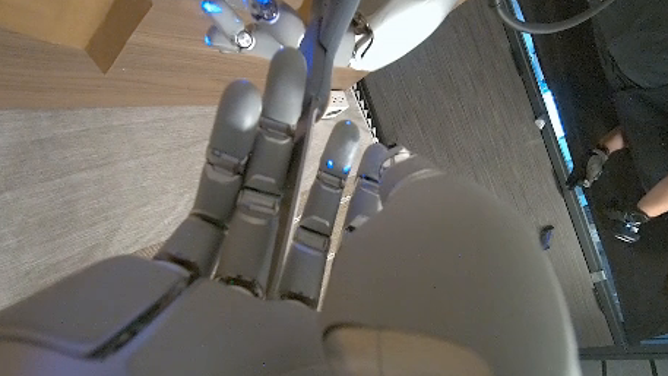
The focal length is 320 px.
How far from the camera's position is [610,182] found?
167.0 centimetres

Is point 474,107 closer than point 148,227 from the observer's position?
No

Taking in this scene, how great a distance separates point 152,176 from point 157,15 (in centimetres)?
26.4

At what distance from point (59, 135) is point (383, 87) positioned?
2062 millimetres

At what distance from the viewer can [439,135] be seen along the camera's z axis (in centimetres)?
217.8

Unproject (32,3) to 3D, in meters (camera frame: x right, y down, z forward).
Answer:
(-0.260, -0.145, 0.305)

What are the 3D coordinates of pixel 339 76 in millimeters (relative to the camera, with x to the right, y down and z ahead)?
(16, -256, 856)

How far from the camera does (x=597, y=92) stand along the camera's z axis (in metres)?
1.67

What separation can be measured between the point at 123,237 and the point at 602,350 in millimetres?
2457

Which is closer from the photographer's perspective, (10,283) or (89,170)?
(10,283)

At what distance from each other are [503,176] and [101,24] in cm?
208.8

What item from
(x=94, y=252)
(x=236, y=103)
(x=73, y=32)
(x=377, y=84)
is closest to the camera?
(x=236, y=103)

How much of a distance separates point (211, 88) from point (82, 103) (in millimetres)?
196

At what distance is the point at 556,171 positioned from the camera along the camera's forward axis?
182.6 centimetres

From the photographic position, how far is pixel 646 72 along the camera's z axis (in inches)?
45.86

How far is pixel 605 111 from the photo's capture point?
5.436 ft

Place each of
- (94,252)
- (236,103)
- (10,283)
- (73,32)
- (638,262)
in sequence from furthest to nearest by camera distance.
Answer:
(638,262), (94,252), (10,283), (73,32), (236,103)

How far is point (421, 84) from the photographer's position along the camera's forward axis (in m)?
2.20

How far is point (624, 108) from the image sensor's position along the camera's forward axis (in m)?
1.31

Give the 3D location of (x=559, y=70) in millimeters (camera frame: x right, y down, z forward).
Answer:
(1178, -557, 1736)

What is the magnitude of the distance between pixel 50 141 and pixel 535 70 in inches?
81.68

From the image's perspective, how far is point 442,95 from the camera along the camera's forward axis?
7.020 feet

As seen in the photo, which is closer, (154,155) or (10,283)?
(10,283)
